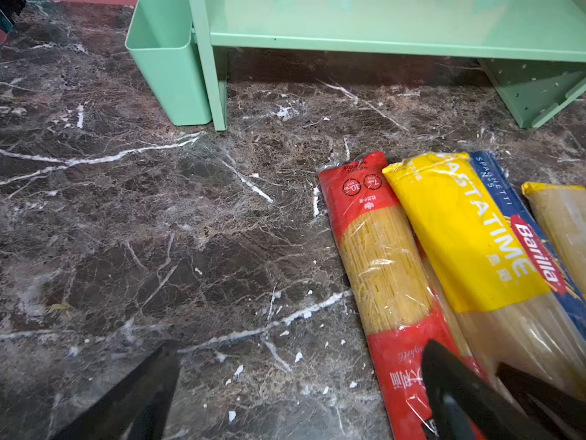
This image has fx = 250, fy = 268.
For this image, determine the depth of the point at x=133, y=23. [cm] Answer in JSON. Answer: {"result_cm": 25.2}
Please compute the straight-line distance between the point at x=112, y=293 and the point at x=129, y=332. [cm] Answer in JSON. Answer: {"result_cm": 3.9}
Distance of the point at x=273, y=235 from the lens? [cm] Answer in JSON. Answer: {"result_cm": 28.4}
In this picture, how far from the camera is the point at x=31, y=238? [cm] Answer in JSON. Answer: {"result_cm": 25.7}
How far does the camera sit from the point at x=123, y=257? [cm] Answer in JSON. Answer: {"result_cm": 25.8}
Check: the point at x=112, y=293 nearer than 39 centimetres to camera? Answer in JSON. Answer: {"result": true}
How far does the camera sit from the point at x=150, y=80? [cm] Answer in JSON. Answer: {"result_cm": 26.4}
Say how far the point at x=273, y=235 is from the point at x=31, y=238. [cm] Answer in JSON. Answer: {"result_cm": 24.4}
